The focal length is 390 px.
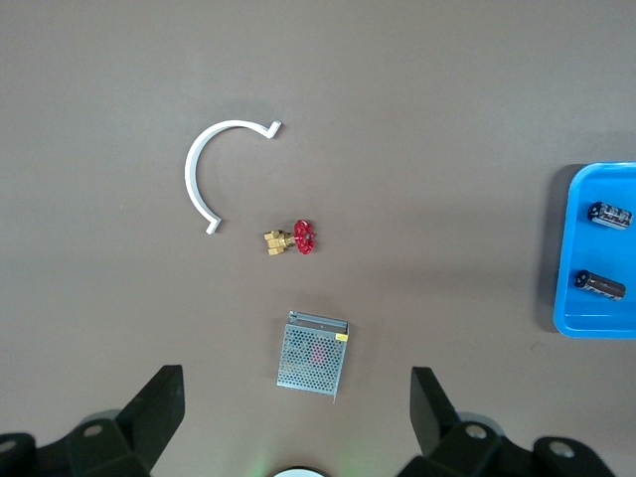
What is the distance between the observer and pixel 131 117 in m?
0.585

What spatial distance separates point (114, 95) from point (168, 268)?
278 millimetres

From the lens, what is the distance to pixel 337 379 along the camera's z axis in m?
0.613

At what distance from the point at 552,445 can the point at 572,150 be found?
58.6cm

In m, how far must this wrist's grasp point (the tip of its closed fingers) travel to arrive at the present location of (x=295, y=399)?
0.549

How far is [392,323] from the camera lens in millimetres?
629

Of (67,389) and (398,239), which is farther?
(67,389)

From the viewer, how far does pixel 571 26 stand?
1.725 ft

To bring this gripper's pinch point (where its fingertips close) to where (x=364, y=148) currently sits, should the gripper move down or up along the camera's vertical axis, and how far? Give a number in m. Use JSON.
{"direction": "up", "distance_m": 0.203}

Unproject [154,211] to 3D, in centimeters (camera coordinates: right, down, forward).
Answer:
(-26.6, -5.0, 61.3)

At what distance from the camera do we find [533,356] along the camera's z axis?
2.059 feet

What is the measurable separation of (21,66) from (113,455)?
0.708 metres

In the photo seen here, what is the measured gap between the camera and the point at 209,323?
649 millimetres

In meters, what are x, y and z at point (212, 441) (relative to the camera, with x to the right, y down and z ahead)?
(-0.199, 0.363, 0.697)

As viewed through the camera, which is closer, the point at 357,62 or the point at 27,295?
the point at 357,62

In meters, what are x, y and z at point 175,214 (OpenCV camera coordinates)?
(-0.232, -0.046, 0.613)

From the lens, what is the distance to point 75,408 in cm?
69.9

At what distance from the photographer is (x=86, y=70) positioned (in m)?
0.574

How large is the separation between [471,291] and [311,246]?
0.871 ft

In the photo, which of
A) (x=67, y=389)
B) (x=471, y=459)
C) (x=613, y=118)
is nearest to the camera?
(x=471, y=459)

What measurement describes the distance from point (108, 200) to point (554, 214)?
695 mm

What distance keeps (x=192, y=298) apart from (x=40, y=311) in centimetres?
27.4

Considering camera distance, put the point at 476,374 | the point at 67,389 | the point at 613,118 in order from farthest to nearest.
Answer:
the point at 67,389
the point at 476,374
the point at 613,118

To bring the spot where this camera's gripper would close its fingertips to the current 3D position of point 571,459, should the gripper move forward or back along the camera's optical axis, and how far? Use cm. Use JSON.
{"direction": "back", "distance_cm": 7.3}

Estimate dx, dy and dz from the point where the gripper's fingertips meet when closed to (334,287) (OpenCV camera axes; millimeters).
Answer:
(32, 10, 458)

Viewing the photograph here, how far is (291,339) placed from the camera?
0.603 meters

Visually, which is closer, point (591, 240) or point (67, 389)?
point (591, 240)
